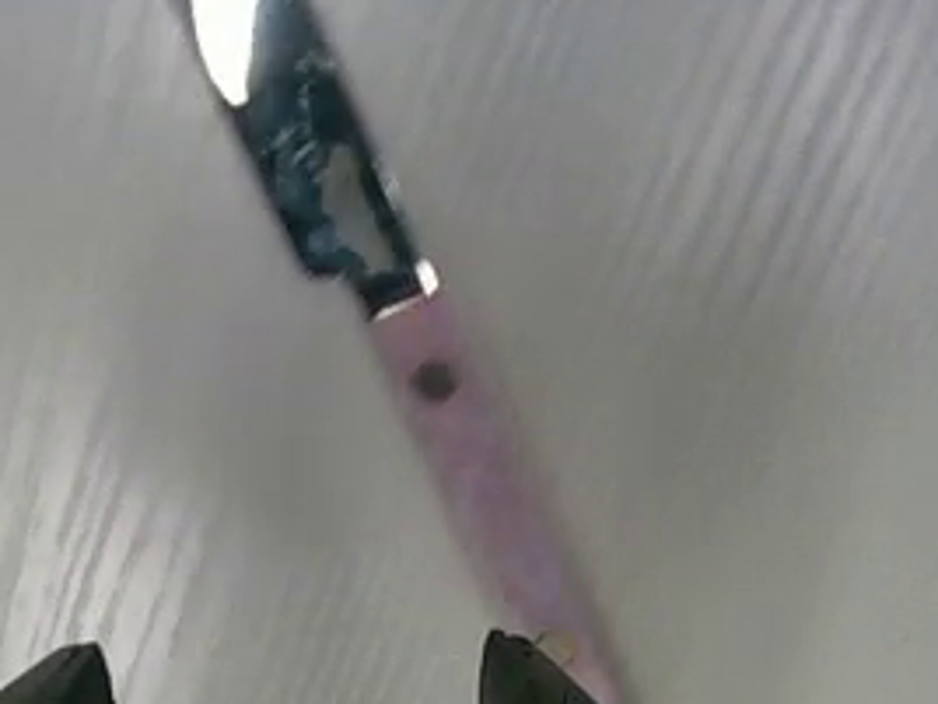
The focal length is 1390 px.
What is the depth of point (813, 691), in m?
0.22
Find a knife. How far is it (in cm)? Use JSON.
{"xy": [260, 50], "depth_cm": 19.7}
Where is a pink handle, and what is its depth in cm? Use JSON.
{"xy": [456, 418], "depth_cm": 21.0}
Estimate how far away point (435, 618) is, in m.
0.22
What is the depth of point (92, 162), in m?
0.20
